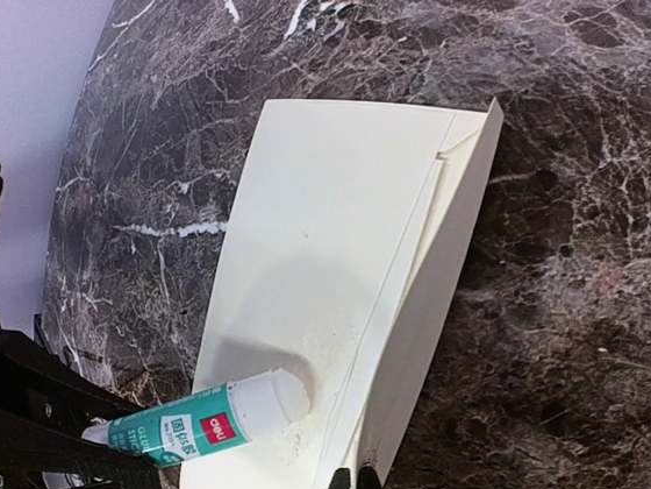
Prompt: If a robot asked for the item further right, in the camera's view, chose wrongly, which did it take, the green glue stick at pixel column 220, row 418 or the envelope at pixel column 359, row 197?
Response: the green glue stick

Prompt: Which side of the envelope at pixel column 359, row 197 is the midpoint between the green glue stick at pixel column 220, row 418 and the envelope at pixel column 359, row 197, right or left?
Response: left

